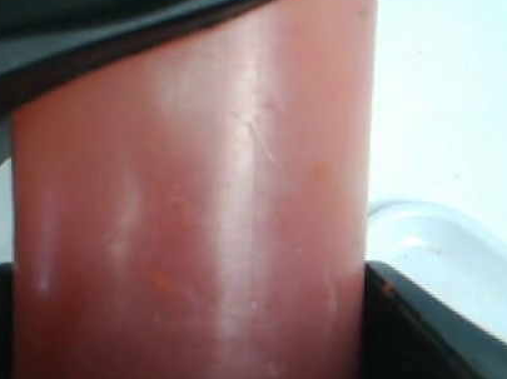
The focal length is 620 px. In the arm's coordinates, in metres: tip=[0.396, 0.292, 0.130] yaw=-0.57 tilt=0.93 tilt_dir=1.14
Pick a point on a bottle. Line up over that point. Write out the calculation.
Bottle: at (194, 265)
Where the gripper would land: (188, 338)
Offset right in the image ~ 0.006 m
Offset up in the image ~ -0.002 m
Image right, in the arm's axes = (cos(yaw), sin(yaw)) = (cos(-0.57), sin(-0.57)) = (0.842, -0.540)
Image up, in the arm's axes = (-sin(yaw), cos(yaw)) = (0.540, 0.842)
Move = offset right * image right + offset up * image up = 0.006 * (0.842, -0.540) + (-0.002) * (0.540, 0.842) = (0.004, -0.005) m
New position = tip + move = (0.396, 0.292) + (0.004, -0.005) = (0.400, 0.287) m
Length of the move = sqrt(0.004**2 + (-0.005)**2) = 0.006 m
Already lined up (within 0.02 m)? 0.006 < 0.02, so yes
